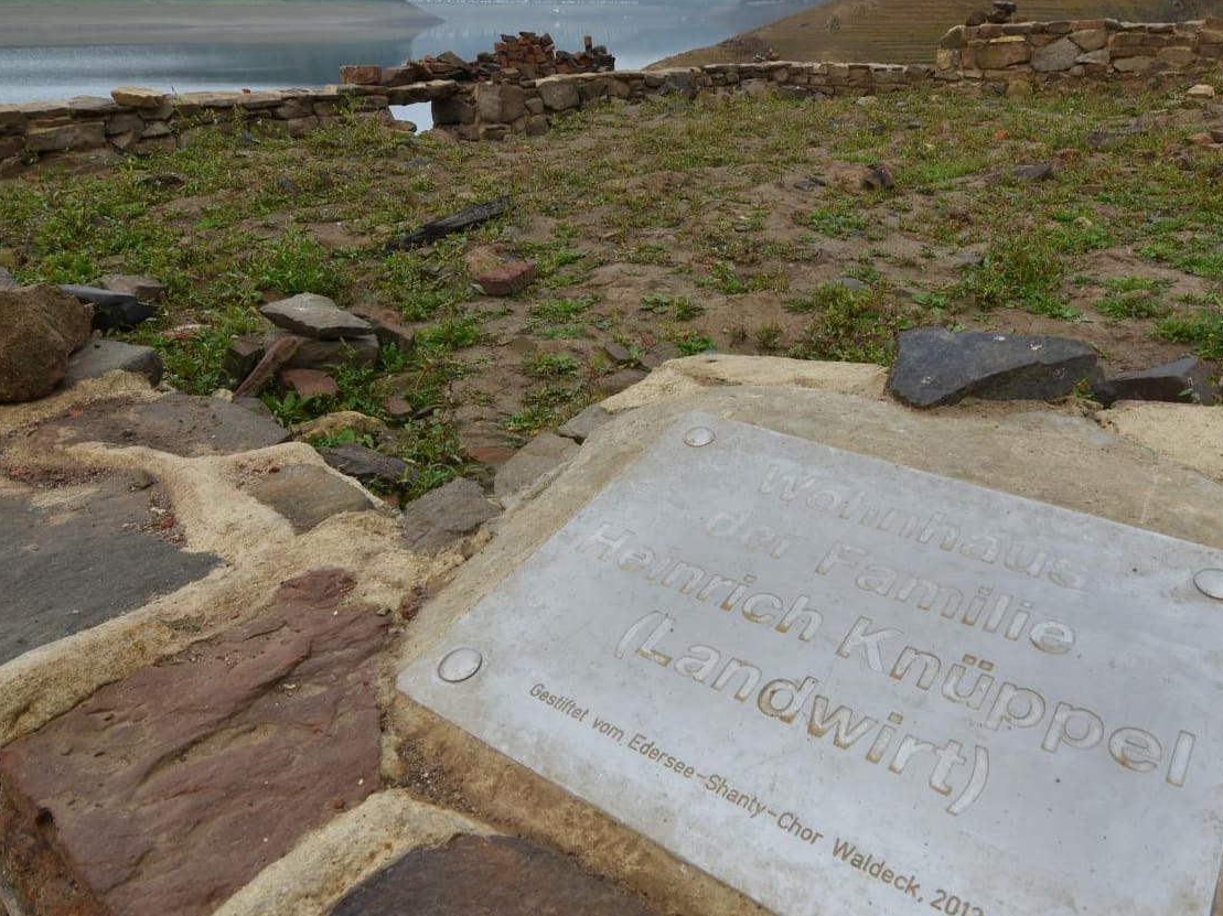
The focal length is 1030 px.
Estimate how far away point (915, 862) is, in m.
0.550
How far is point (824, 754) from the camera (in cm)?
59.8
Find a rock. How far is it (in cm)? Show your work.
Location: (204, 764)
Edges: (68, 871), (386, 625)
Size in the image = sqrt((386 - 68)^2 + (871 - 625)^2) = 402 px
Actual size: about 24.9 cm
Distance = focal length * actual size / size in the image = 1030 * 24.9 / 402 = 63.8 cm
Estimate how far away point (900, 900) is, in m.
0.539
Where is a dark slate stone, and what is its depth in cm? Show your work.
Location: (172, 427)
Edges: (36, 430), (285, 429)
Size in the image = sqrt((285 - 36)^2 + (430 - 429)^2) = 249 px
Actual size: about 24.4 cm
Distance = focal length * actual size / size in the image = 1030 * 24.4 / 249 = 100.9 cm
